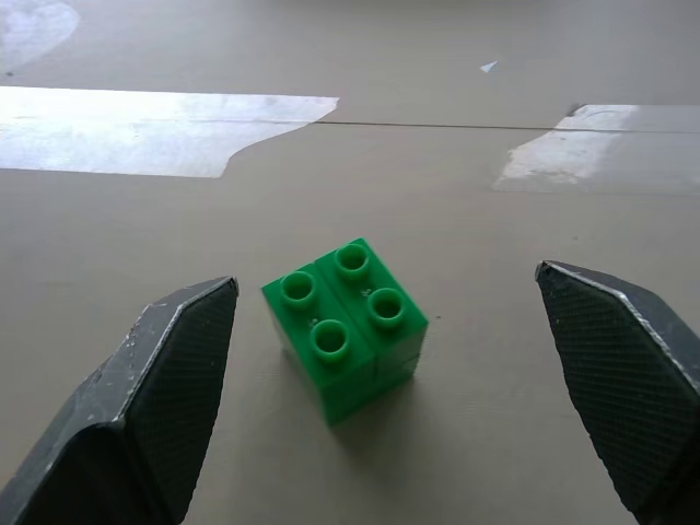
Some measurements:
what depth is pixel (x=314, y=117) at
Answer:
8.5 in
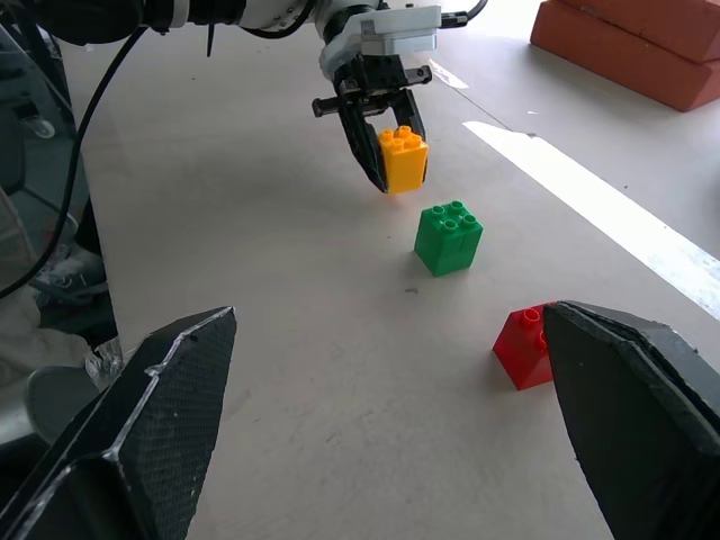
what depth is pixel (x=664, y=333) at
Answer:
2.8 in
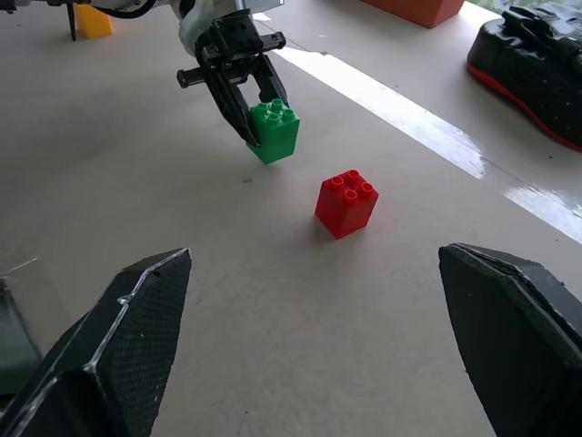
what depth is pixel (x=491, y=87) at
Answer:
17.1 in
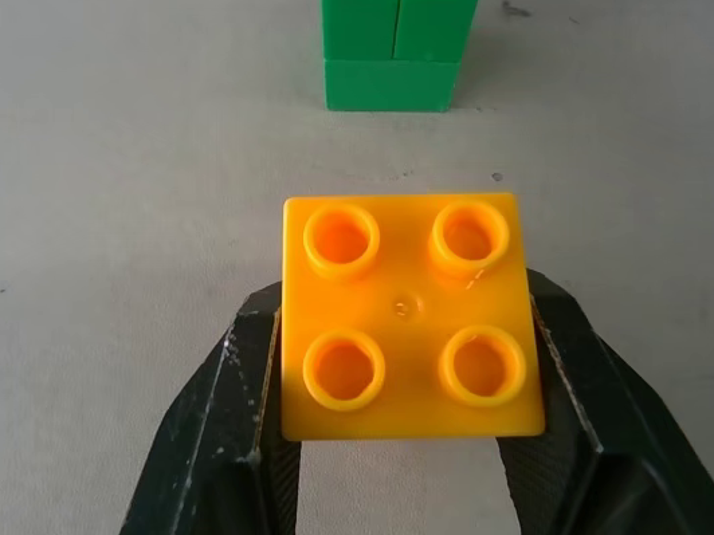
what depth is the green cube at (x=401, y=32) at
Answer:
4.5 in
